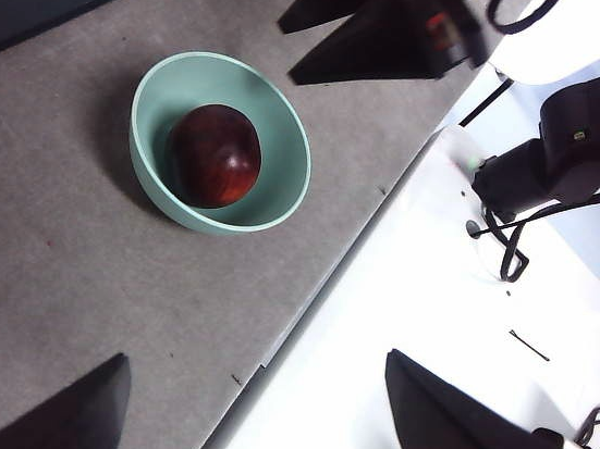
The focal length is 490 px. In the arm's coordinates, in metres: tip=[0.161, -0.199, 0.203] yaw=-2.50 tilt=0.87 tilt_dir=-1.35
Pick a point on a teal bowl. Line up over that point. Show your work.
Teal bowl: at (187, 82)
Where the gripper would land: (117, 421)
Gap right in the image ≈ 0.016 m
Gap up in the image ≈ 0.213 m
Image right, in the arm's axes = (cos(yaw), sin(yaw)) = (cos(-2.50), sin(-2.50)) = (-0.801, -0.598)
Image up, in the arm's axes = (-sin(yaw), cos(yaw)) = (0.598, -0.801)
Move = gap right × image right + gap up × image up = 0.016 × (-0.801, -0.598) + 0.213 × (0.598, -0.801) = (0.115, -0.180) m
Target = tip + move = (0.161, -0.199) + (0.115, -0.180) = (0.276, -0.379) m
Length of the move = √(0.115² + (-0.180)²) = 0.214 m
Lined up before moving (within 0.02 m)? 0.214 ≥ 0.02, so no
